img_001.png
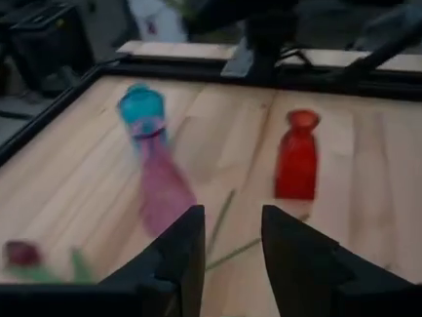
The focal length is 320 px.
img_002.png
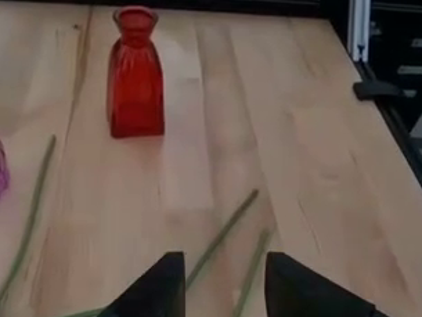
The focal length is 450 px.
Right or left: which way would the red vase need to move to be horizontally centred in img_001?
Left
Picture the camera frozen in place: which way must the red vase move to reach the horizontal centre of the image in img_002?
Right
